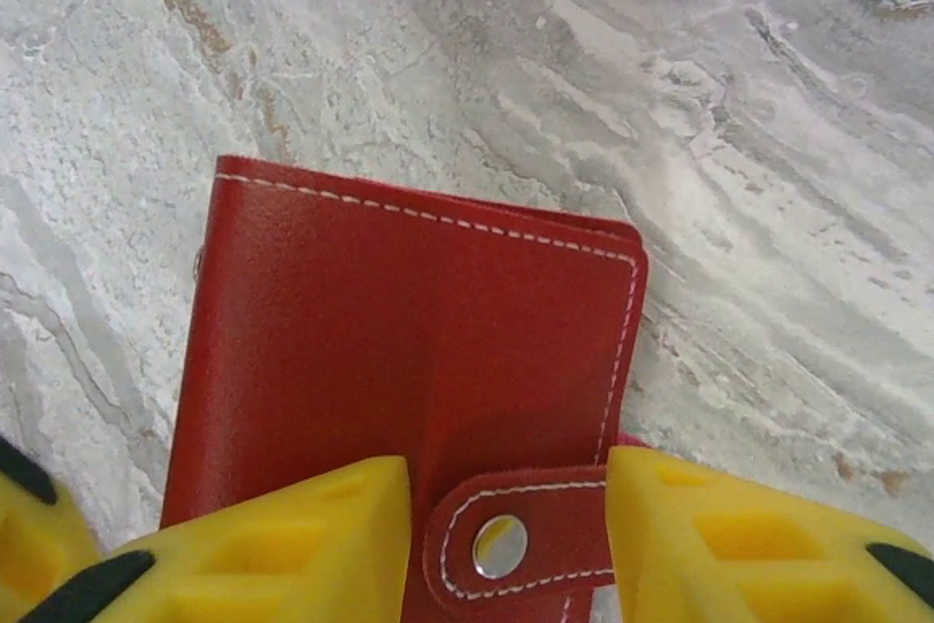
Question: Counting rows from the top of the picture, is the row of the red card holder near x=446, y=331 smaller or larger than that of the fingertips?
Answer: Smaller.

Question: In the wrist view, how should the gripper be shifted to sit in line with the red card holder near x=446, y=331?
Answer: 0.9 centimeters left and 1.9 centimeters up.

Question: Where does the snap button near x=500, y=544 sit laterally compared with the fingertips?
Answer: 0.1 centimeters left.

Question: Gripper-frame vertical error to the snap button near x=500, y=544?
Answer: 1.2 centimeters down.

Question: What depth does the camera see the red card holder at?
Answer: 9.6 centimeters.

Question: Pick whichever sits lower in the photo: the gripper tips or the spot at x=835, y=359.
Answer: The gripper tips.

